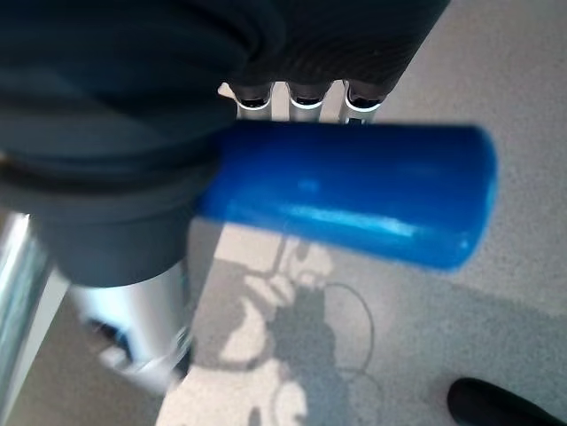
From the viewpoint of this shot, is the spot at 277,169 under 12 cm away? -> Yes
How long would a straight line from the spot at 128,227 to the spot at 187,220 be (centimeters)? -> ~1.8 cm
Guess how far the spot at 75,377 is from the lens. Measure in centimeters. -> ~50.4 cm
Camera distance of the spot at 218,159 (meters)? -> ~0.070 m
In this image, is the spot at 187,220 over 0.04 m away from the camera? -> Yes
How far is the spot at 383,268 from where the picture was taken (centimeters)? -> ~50.0 cm
